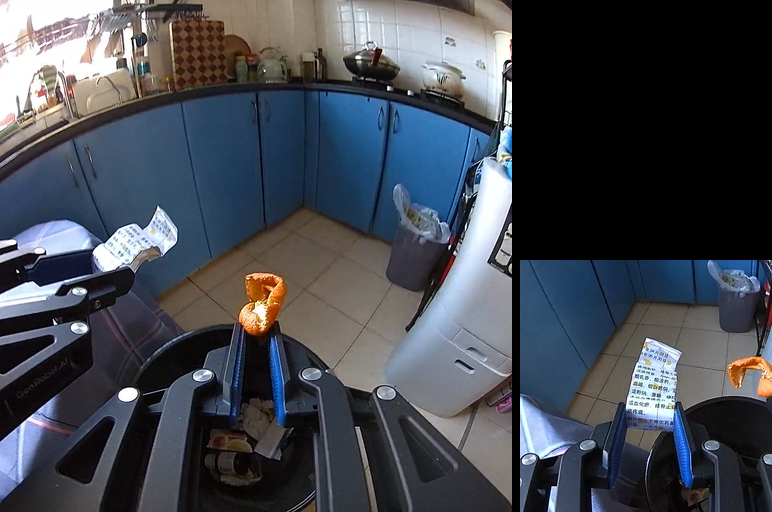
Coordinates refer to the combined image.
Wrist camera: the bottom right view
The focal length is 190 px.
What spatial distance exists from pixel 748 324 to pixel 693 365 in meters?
0.434

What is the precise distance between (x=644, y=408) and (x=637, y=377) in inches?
0.87

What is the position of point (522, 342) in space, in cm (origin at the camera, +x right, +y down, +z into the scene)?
(-46.9, -15.2, 61.7)

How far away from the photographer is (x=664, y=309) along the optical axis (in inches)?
51.96

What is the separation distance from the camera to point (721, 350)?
3.313 feet

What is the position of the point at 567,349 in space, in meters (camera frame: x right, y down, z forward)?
(-0.375, -0.168, 0.863)

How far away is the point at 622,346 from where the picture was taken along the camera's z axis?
1166 millimetres

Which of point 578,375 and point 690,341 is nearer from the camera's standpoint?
point 578,375

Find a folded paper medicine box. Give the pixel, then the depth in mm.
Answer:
(653, 384), 125 mm

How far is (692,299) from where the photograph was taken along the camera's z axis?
4.036 feet

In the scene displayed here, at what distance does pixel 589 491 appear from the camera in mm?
66

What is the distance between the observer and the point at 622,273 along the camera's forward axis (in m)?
1.127

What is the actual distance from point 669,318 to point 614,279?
0.450m

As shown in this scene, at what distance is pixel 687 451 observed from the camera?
80 millimetres

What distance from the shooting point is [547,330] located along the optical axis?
2.375 feet

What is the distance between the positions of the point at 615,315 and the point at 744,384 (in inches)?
34.02

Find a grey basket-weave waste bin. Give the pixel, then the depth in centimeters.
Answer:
(738, 308), 90.8 centimeters

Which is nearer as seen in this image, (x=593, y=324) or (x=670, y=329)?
(x=593, y=324)

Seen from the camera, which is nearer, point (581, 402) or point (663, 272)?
point (581, 402)
